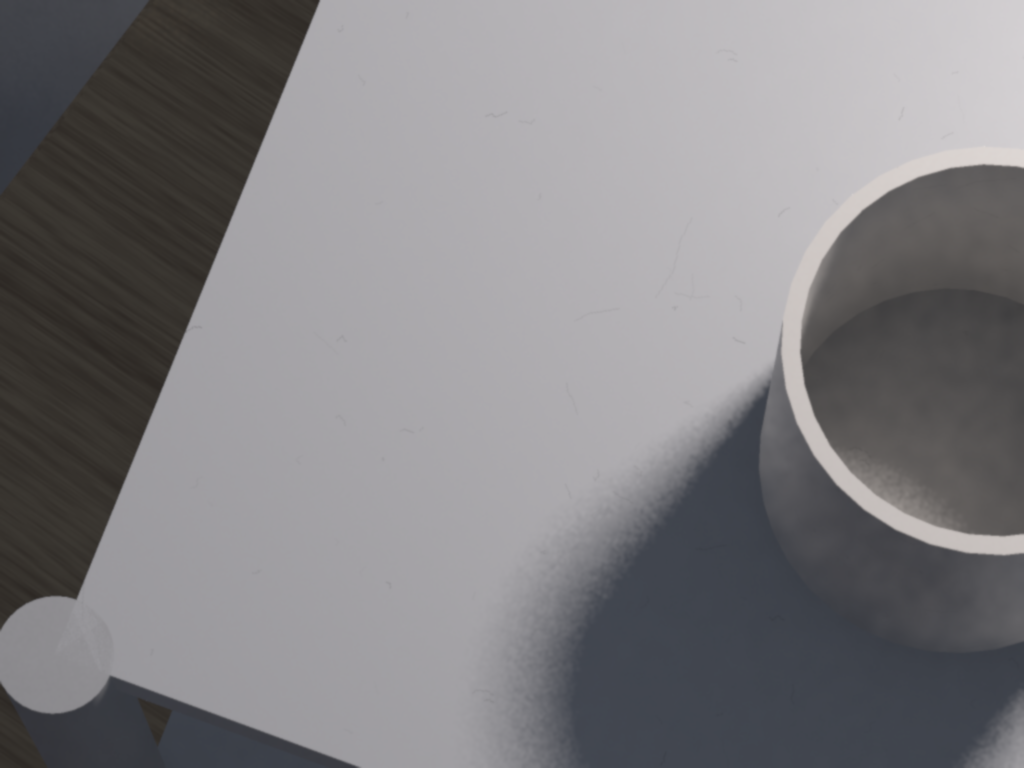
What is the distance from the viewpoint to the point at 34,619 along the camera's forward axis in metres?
0.810

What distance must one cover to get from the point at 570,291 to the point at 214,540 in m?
0.078

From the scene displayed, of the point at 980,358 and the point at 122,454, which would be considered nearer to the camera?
the point at 980,358

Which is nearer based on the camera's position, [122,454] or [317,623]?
[317,623]

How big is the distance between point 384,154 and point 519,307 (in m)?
0.038

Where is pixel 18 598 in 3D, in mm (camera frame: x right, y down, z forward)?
(-141, 61, 1319)

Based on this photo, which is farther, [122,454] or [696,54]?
[122,454]

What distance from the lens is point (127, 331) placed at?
1.340 metres

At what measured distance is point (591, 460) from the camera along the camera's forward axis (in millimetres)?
818

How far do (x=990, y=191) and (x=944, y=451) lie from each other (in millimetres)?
65

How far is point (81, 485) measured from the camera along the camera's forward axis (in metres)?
1.328

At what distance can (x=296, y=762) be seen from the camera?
3.172ft

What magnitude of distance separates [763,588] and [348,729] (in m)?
0.077

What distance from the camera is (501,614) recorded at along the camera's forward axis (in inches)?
31.91

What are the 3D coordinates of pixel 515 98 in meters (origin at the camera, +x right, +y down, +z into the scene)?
(0.001, -0.052, 0.836)

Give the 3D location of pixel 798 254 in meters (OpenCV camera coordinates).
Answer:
(0.051, -0.023, 0.828)

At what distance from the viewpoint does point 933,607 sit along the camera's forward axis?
0.776m

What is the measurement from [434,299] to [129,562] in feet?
0.236

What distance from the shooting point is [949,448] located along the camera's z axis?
81.4 cm

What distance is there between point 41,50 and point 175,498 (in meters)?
1.573

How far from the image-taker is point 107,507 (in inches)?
52.20
